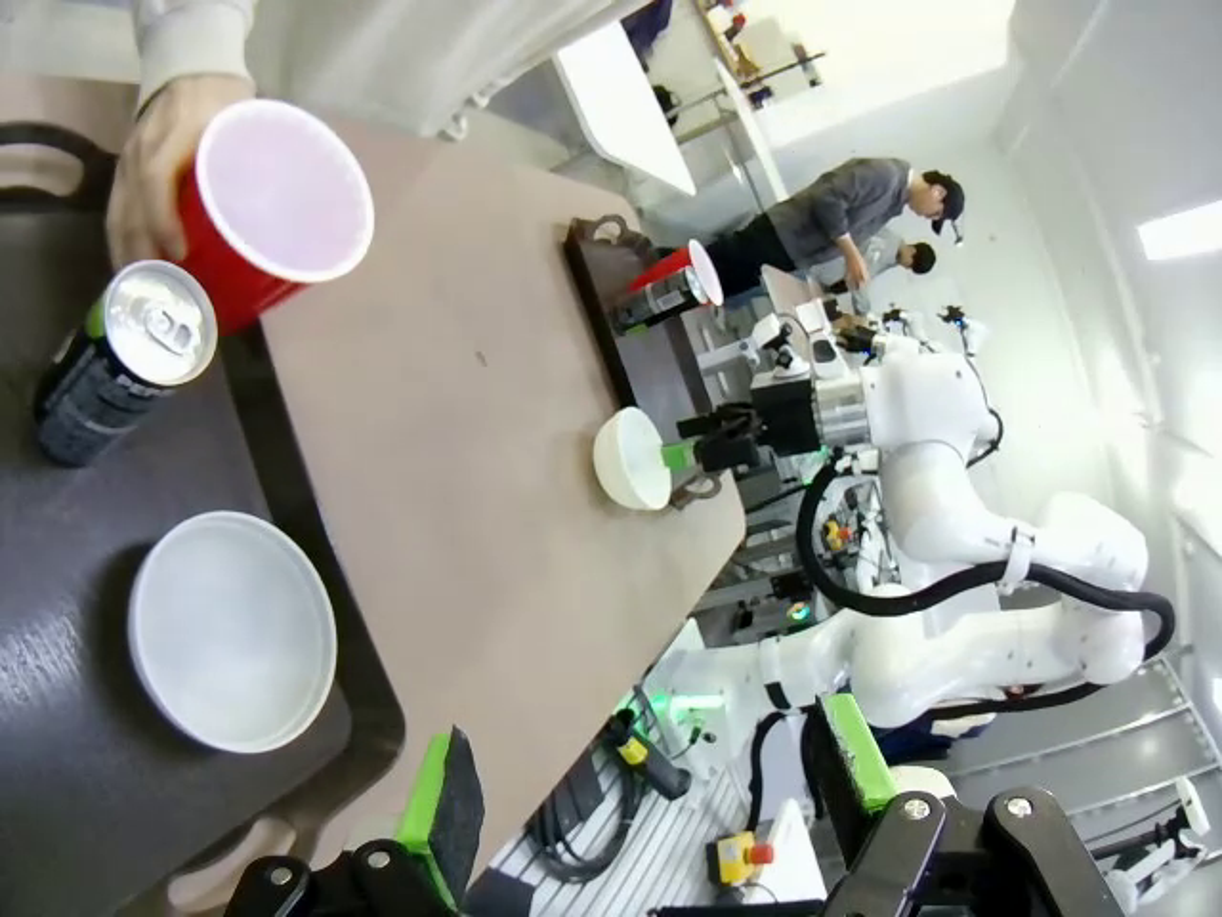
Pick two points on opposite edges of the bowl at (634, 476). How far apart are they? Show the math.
Physical size: about 10.6 cm
Edges: (618, 414), (642, 508)
Size in pixels = sqrt((642 - 618)^2 + (508 - 414)^2) = 97 px
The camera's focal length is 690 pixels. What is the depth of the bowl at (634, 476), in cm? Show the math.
Distance from the camera = focal length * physical size / size in pixels = 690 * 10.6 / 97 = 75.4 cm
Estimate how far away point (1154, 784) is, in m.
2.66
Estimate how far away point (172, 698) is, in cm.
28.9
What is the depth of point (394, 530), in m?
0.49
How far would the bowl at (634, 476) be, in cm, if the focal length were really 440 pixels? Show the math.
Distance from the camera = focal length * physical size / size in pixels = 440 * 10.6 / 97 = 48.1 cm
